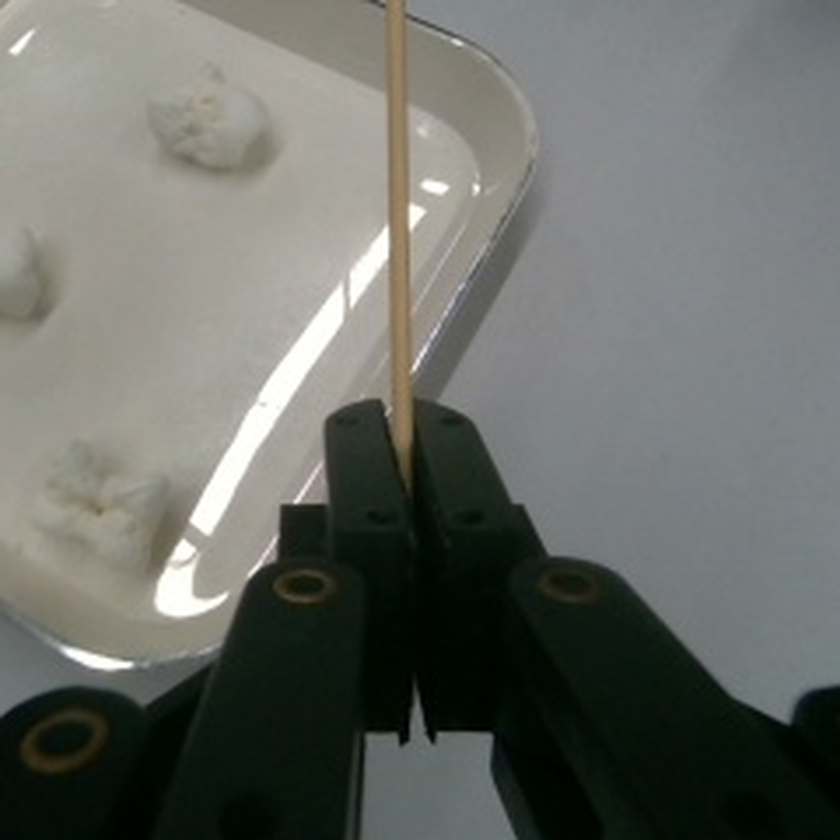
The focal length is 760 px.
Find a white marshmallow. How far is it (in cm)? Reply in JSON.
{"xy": [208, 117], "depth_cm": 16.9}
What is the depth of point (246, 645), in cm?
6.3
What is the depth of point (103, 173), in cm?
17.8
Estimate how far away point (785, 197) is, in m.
0.18
